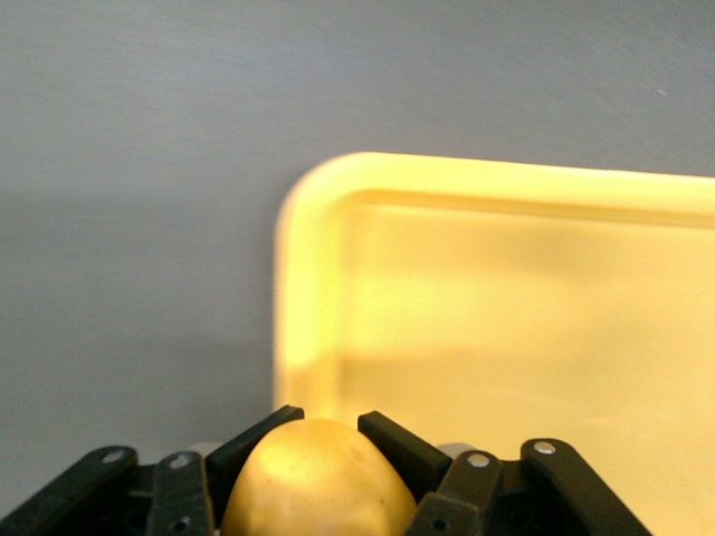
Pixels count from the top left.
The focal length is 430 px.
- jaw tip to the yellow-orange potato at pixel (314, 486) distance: 7 cm
